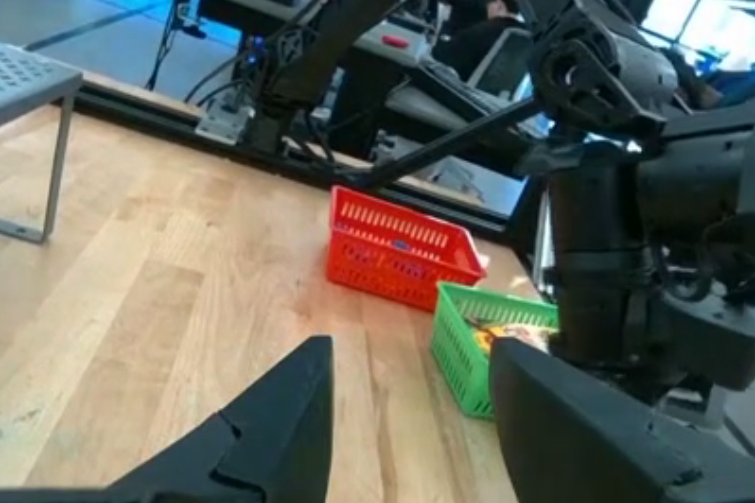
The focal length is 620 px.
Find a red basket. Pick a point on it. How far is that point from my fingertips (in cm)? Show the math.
Where the fingertips would meet: at (414, 356), depth: about 11.0 cm
Red basket: at (400, 252), depth: about 55.3 cm
Forward = object depth - fingertip depth = 55.3 - 11.0 = 44.3 cm
Right of the fingertips: about 2.8 cm
Down from the fingertips: about -1.7 cm
Total distance = sqrt(forward^2 + right^2 + down^2) = sqrt(44.3^2 + 2.8^2 + (-1.7)^2) = 44.4 cm
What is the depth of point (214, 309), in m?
0.467
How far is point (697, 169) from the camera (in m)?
0.293
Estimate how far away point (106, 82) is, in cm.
81.5
